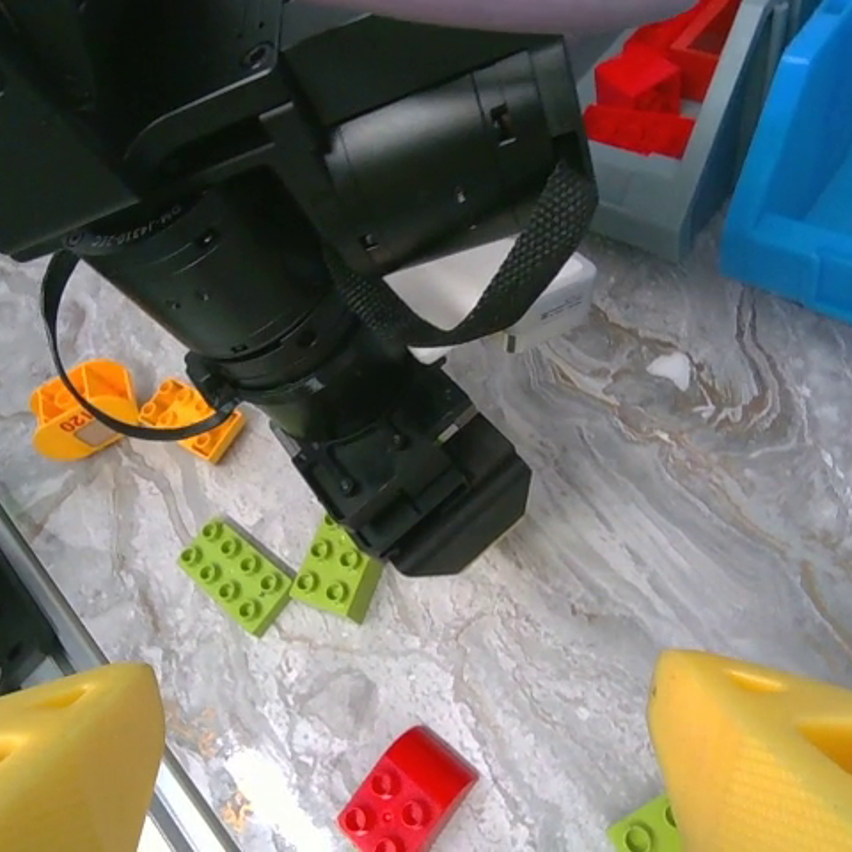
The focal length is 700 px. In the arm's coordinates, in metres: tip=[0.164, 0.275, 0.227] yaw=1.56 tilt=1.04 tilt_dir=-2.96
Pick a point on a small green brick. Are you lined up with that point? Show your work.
Small green brick: pixel (222, 560)
Spot straight below the gripper: (577, 802)
Offset right in the picture ≈ -0.158 m
Offset up in the picture ≈ 0.113 m
Picture right, in the arm's axes = (cos(yaw), sin(yaw)) = (cos(1.56), sin(1.56)) = (0.011, 1.000)
Picture up, in the arm's axes = (-sin(yaw), cos(yaw)) = (-1.000, 0.011)
Move = offset right × picture right + offset up × picture up = -0.158 × (0.011, 1.000) + 0.113 × (-1.000, 0.011) = (-0.115, -0.157) m
New position = tip + move = (0.164, 0.275) + (-0.115, -0.157) = (0.049, 0.118) m
Distance to move = √((-0.115)² + (-0.157)²) = 0.195 m
Lined up (within 0.02 m)? 0.195 ≥ 0.02, so no
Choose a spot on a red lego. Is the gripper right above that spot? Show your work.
Red lego: pixel (419, 781)
Spot straight below the gripper: (577, 802)
Offset right in the picture ≈ -0.056 m
Offset up in the picture ≈ 0.008 m
Picture right, in the arm's axes = (cos(yaw), sin(yaw)) = (cos(1.56), sin(1.56)) = (0.011, 1.000)
Picture up, in the arm's axes = (-sin(yaw), cos(yaw)) = (-1.000, 0.011)
Move = offset right × picture right + offset up × picture up = -0.056 × (0.011, 1.000) + 0.008 × (-1.000, 0.011) = (-0.009, -0.056) m
New position = tip + move = (0.164, 0.275) + (-0.009, -0.056) = (0.155, 0.219) m
Distance to move = √((-0.009)² + (-0.056)²) = 0.057 m
Lined up (within 0.02 m)? 0.057 ≥ 0.02, so no
